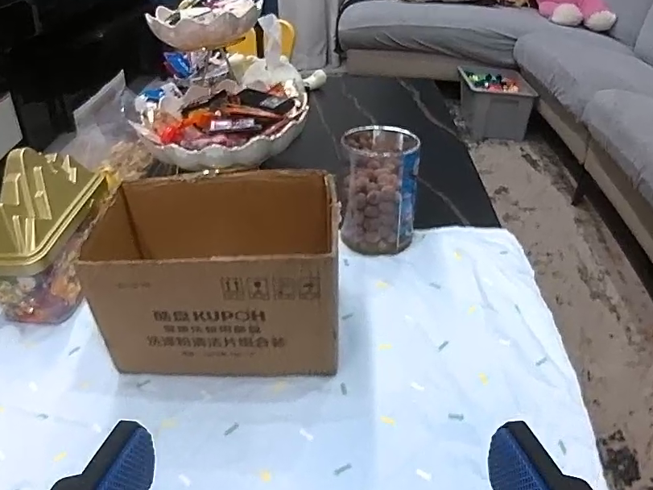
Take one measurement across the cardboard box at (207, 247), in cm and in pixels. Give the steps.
Real span: about 20.6 cm
Edges: (207, 175), (209, 374)
Span in the image = sqrt((209 - 207)^2 + (374 - 175)^2) = 199 px
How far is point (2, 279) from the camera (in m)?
0.513
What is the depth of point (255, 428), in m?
0.446
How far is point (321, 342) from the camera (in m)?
0.449
